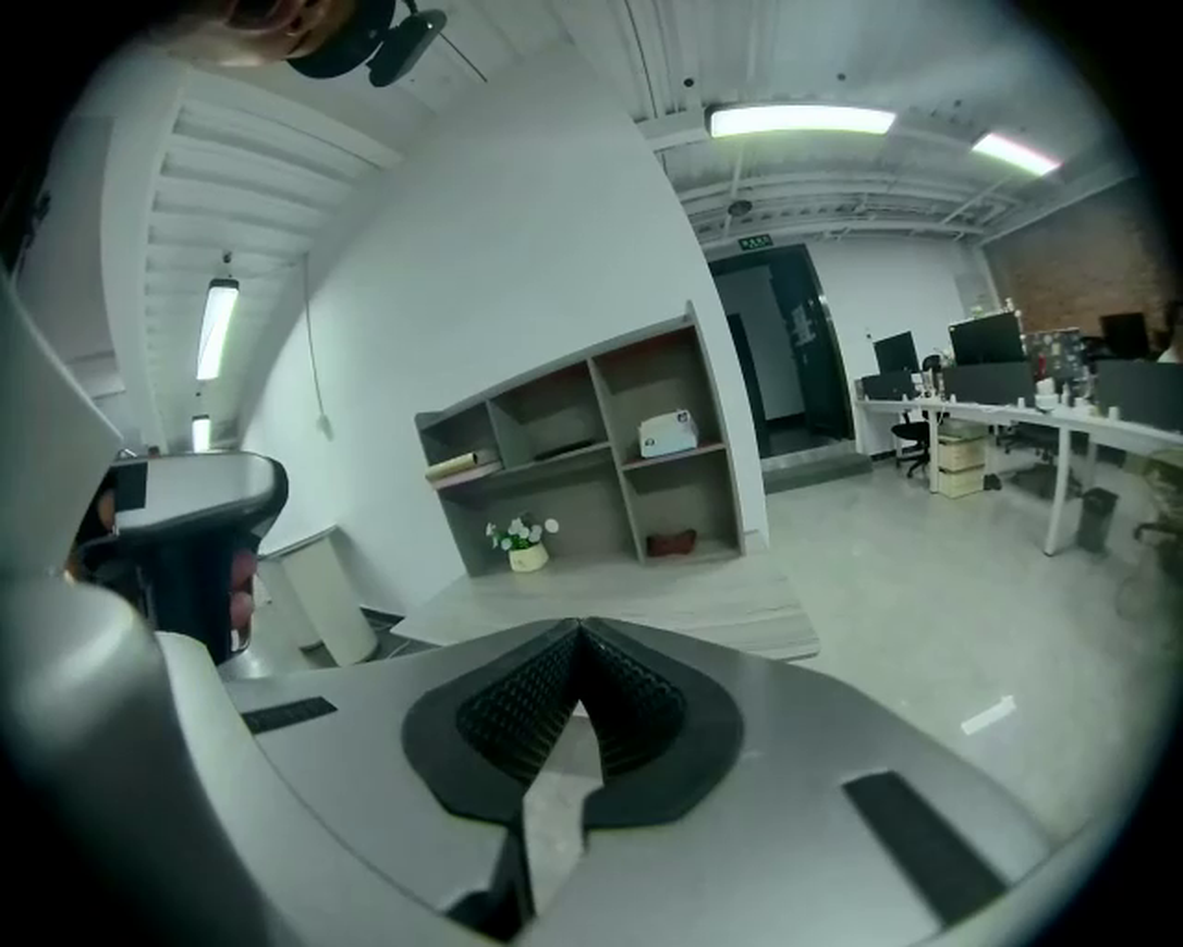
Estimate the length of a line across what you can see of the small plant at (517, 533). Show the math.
Real span: about 21.7 cm
Edges: (490, 541), (556, 522)
Apparent span = sqrt((556 - 490)^2 + (541 - 522)^2) = 69 px
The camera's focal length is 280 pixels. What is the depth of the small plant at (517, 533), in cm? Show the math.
Depth = focal length * real span / apparent span = 280 * 21.7 / 69 = 88.1 cm
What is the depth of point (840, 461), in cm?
254.5
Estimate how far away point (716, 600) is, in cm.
48.4
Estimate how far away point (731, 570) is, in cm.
55.8
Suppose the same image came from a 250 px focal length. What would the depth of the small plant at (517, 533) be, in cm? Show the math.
Depth = focal length * real span / apparent span = 250 * 21.7 / 69 = 78.6 cm
